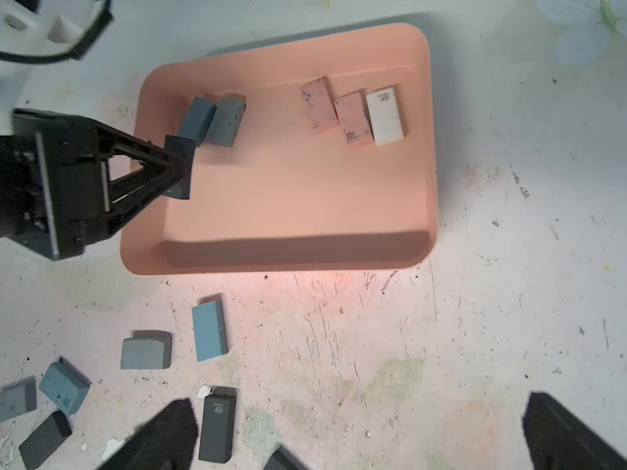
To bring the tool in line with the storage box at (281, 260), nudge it left.
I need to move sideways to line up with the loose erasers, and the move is 12.4 centimeters left.
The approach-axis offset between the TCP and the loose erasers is 16.4 centimeters.
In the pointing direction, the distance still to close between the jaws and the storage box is 19.6 centimeters.
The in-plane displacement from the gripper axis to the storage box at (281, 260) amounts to 6.4 centimeters left and 8.5 centimeters down.
